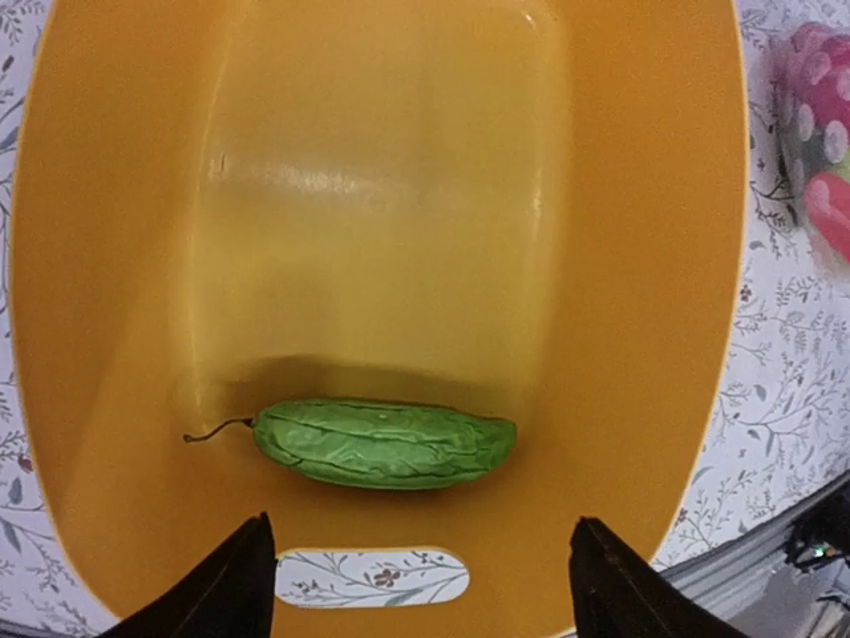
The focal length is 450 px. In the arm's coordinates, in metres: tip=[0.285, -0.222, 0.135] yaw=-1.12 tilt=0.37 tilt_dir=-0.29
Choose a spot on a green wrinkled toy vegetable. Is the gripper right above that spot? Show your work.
Green wrinkled toy vegetable: pixel (355, 444)
Spot straight below the gripper: (355, 374)
Offset right in the image ≈ -0.005 m
Offset up in the image ≈ -0.020 m
Image right, in the arm's axes = (cos(yaw), sin(yaw)) = (cos(-1.12), sin(-1.12)) = (0.436, -0.900)
Image up, in the arm's axes = (-sin(yaw), cos(yaw)) = (0.900, 0.436)
Move = offset right × image right + offset up × image up = -0.005 × (0.436, -0.900) + (-0.020) × (0.900, 0.436) = (-0.020, -0.004) m
Target = tip + move = (0.285, -0.222) + (-0.020, -0.004) = (0.265, -0.226) m
Length of the move = √((-0.020)² + (-0.004)²) = 0.02040 m
Lined up (within 0.02 m)? 0.02040 ≥ 0.02, so no
